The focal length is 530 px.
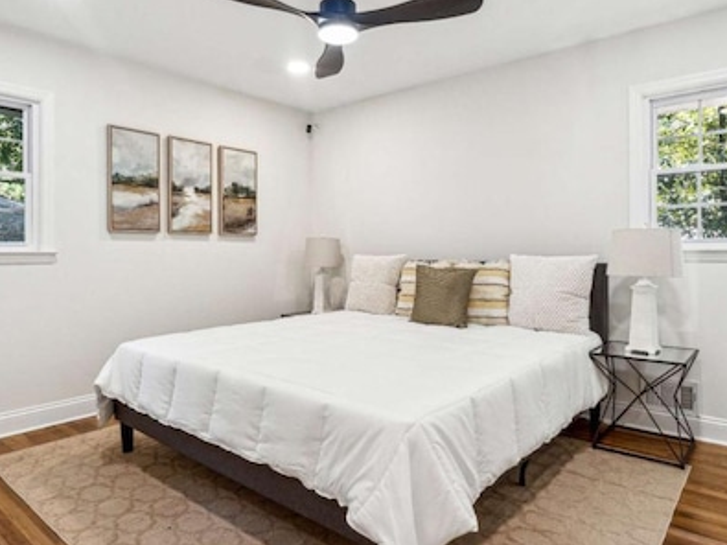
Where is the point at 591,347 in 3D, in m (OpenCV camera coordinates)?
(1.36, 0.44, 3.19)

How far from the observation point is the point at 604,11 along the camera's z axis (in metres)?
3.16

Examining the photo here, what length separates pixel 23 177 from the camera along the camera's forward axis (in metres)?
3.50

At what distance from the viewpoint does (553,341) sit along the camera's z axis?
303cm

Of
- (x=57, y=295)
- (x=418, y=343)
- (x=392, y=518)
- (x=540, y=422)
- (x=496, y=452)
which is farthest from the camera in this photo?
(x=57, y=295)

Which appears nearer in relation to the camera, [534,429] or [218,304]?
[534,429]

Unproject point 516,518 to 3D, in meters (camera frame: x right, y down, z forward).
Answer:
(0.67, 1.08, 2.38)

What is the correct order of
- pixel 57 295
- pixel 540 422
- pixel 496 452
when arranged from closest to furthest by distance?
pixel 496 452, pixel 540 422, pixel 57 295

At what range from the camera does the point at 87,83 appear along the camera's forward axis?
3694 mm

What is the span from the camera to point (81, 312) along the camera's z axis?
3705mm

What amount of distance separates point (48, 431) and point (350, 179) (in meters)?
3.12

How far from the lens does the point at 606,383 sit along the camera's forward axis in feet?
10.9

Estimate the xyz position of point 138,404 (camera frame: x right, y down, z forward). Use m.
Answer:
(-1.15, 0.67, 2.76)

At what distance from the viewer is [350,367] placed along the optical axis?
2.40 m

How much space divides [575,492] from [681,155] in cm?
220

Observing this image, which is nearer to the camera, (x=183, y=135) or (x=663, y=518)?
(x=663, y=518)

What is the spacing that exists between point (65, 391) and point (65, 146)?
166 centimetres

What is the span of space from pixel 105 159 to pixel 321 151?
209 cm

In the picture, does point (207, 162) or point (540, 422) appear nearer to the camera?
point (540, 422)

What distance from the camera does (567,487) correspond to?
2.66 m

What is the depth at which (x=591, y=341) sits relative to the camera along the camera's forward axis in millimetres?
3223

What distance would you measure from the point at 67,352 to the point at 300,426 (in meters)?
2.41

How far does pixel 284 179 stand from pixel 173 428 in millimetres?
3031
